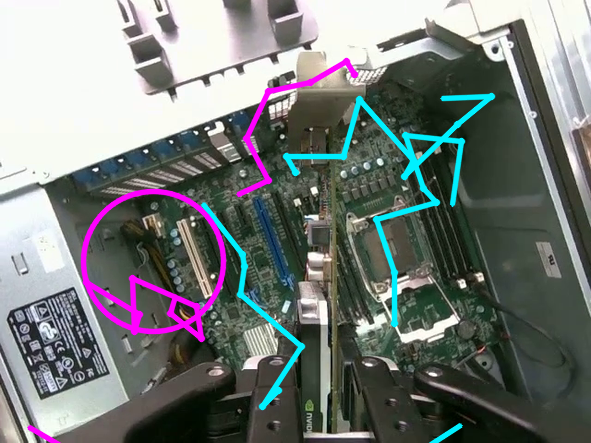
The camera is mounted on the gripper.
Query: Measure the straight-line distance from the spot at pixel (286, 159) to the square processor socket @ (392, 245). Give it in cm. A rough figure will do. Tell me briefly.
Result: That's roughly 15 cm.
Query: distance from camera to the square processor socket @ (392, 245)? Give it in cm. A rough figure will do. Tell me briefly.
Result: Estimated at 39 cm.
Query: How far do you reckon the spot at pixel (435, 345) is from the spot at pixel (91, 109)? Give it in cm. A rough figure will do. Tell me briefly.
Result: They're about 46 cm apart.
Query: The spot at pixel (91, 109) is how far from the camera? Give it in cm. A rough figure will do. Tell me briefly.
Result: Roughly 40 cm from the viewpoint.
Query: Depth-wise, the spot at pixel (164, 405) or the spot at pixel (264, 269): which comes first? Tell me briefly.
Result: The spot at pixel (164, 405) is closest.
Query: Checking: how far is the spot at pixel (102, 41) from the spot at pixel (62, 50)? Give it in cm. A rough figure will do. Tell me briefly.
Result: roughly 5 cm
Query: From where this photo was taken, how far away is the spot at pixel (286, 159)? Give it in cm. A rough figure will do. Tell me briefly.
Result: The spot at pixel (286, 159) sits about 39 cm away.
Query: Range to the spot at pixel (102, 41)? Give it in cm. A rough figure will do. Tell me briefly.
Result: Close to 40 cm.
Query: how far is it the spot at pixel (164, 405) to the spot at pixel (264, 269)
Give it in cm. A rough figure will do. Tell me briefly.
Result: I'd say 31 cm.
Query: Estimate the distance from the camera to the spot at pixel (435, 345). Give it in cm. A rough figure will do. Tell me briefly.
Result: Close to 40 cm.
